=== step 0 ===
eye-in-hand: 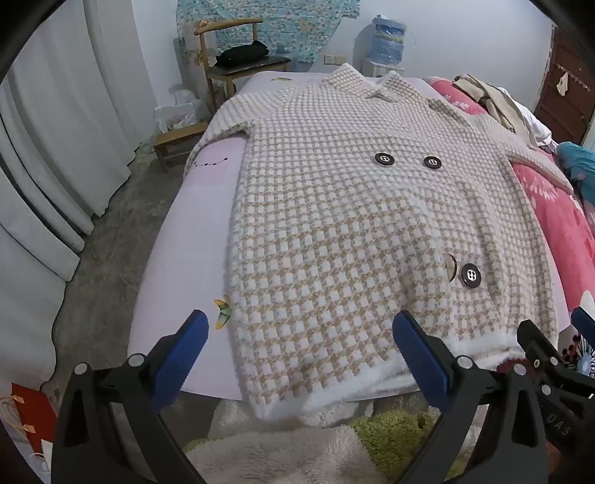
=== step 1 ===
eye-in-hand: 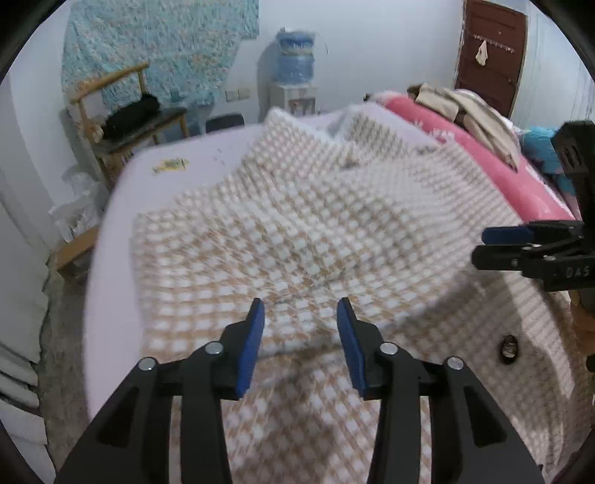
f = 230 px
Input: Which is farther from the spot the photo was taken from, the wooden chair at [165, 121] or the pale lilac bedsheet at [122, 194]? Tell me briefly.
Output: It's the wooden chair.
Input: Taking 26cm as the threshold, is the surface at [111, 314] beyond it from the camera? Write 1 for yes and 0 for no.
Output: 0
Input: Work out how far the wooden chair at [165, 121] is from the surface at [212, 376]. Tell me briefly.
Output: My estimate is 100cm.
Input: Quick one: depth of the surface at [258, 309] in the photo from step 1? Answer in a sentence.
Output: The surface at [258, 309] in the photo from step 1 sits about 11cm away.
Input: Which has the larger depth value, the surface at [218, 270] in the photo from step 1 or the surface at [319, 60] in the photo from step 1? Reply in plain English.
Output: The surface at [319, 60] in the photo from step 1, by depth.
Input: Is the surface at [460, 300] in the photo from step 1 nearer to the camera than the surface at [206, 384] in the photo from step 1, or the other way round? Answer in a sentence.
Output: The surface at [206, 384] in the photo from step 1 is nearer.
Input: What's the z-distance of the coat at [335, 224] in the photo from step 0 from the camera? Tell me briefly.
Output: Close to 21cm.
